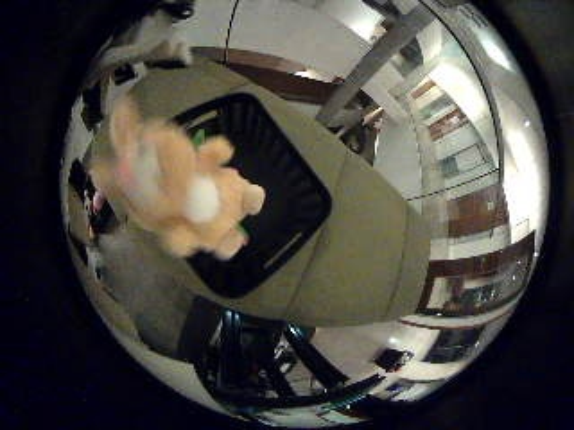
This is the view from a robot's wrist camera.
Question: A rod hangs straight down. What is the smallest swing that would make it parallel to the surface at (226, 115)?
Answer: 6 deg

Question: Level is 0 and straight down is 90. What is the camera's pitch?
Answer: 72 deg

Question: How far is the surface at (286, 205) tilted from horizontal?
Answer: 2 deg

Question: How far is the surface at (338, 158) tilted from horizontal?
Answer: 0 deg

